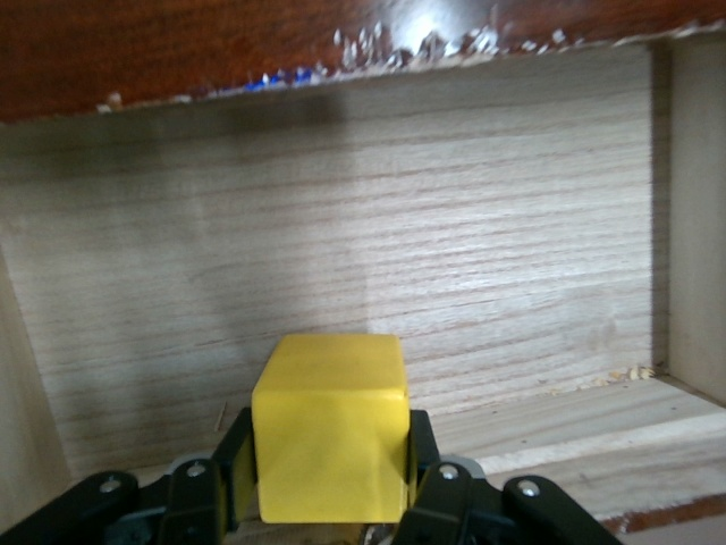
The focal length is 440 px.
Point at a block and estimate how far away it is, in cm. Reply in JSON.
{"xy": [331, 426], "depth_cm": 13.9}
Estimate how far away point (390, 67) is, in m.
0.110
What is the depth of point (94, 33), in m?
0.102
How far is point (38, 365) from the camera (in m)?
0.193
